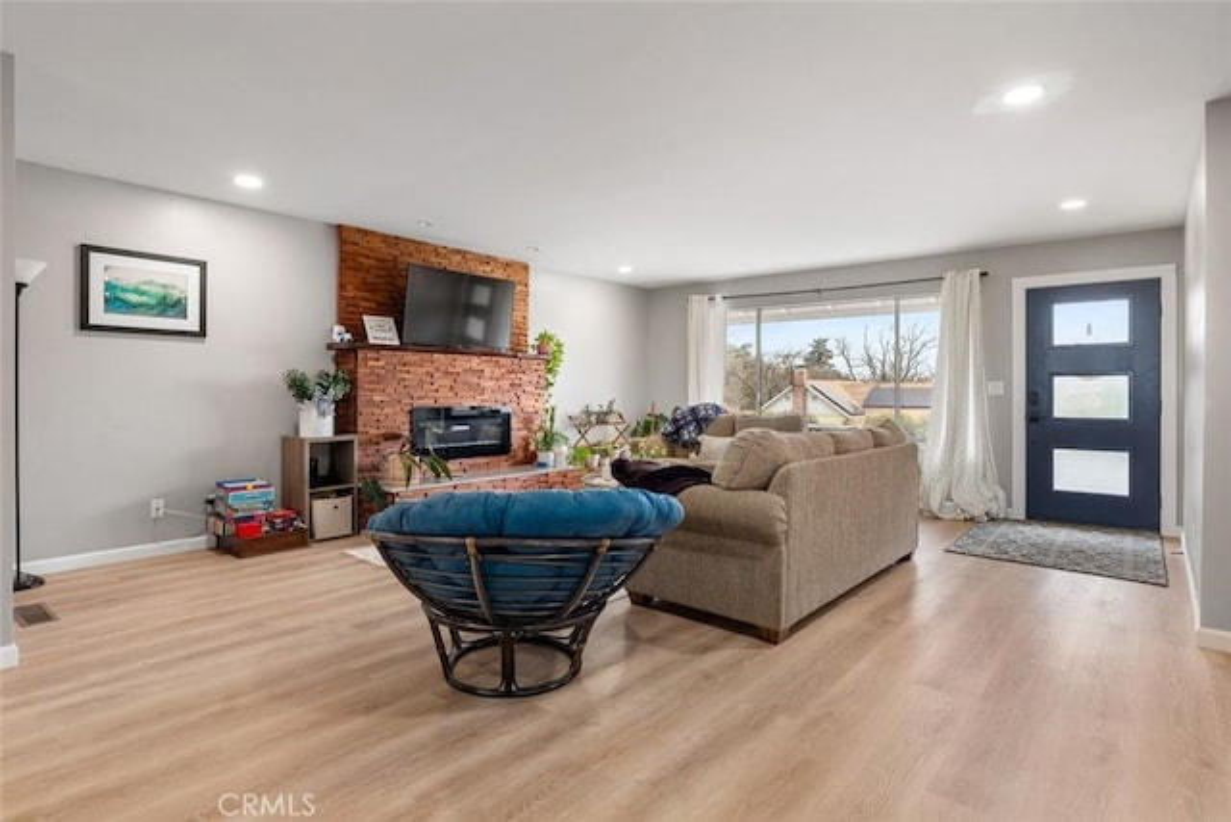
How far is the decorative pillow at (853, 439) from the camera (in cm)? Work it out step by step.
Opposite edges: (833, 443), (872, 437)
Real size ≈ 21.4 cm
Apparent size = √((872 − 833)² + (443 − 437)²) = 39 px
Focal length ≈ 680 px
Distance = focal length × real size / apparent size = 680 × 21.4 / 39 = 373.1 cm
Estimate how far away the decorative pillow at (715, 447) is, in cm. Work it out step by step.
Opposite edges: (699, 439), (734, 439)
Real size ≈ 27.4 cm
Apparent size = 734 − 699 = 35 px
Distance = focal length × real size / apparent size = 680 × 27.4 / 35 = 532.3 cm
